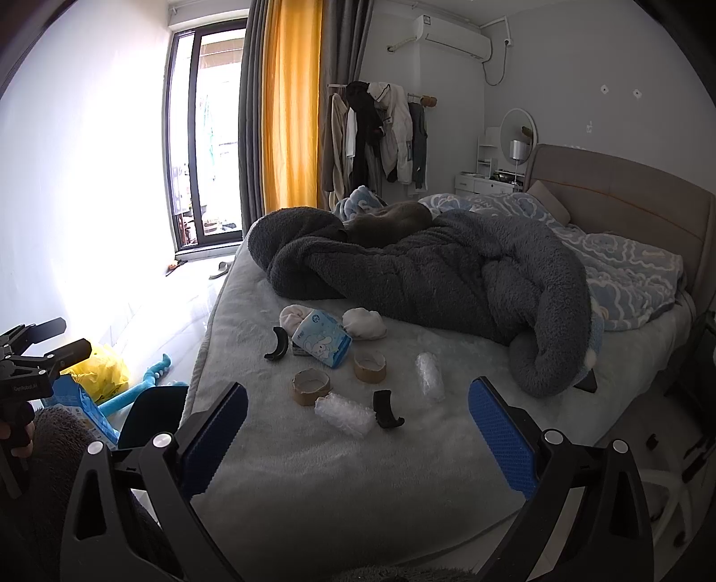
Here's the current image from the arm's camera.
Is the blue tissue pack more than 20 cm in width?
No
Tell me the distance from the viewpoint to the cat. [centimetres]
~64.5 cm
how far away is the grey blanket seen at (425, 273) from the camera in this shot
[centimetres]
~50.3 cm
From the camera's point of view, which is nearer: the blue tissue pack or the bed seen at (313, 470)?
The bed
